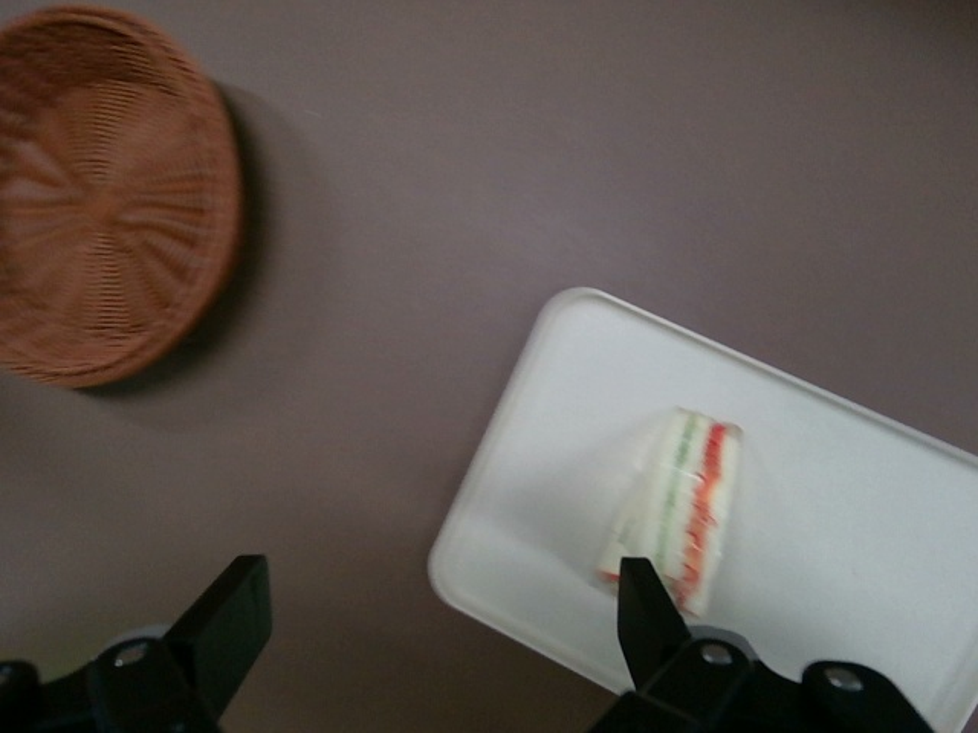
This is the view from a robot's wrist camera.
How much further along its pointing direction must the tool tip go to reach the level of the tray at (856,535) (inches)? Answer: 9.2
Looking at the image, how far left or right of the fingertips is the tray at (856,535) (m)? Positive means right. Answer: +0.267
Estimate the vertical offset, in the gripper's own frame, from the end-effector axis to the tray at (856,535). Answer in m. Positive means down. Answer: +0.100
